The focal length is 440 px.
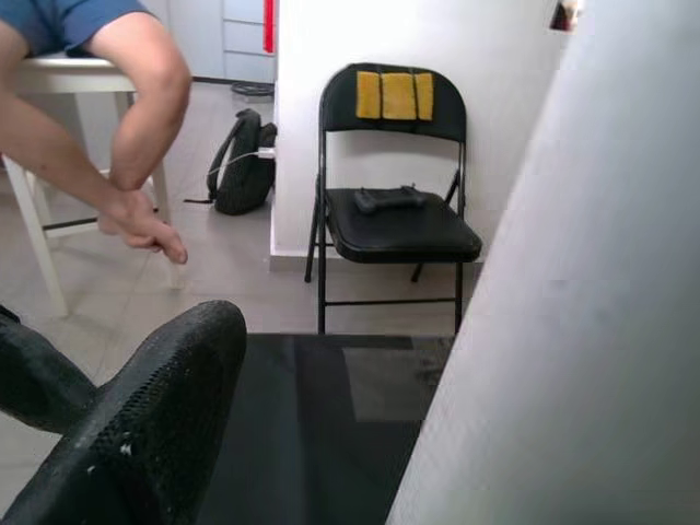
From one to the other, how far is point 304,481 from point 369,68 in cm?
95.1

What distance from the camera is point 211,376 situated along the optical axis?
0.256 feet

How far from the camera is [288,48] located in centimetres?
98.1

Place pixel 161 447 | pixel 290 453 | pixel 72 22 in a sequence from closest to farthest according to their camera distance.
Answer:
pixel 161 447
pixel 290 453
pixel 72 22

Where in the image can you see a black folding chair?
[396, 196]

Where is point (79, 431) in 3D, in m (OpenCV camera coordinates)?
(-0.039, 0.024, 0.062)

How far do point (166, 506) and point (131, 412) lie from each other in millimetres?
14

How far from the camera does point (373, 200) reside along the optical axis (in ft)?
3.365

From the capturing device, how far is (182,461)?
2.59 inches

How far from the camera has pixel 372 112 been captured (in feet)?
3.277

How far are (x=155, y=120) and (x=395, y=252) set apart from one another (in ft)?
1.802

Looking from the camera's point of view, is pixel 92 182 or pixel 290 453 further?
pixel 92 182

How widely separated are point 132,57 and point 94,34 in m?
0.081

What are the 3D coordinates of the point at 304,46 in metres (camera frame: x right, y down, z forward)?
(-0.112, -0.495, 0.982)

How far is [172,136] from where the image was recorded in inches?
35.24

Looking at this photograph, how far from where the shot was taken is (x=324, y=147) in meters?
0.992

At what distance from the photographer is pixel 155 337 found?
8.1cm

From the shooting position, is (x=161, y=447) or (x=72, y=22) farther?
(x=72, y=22)
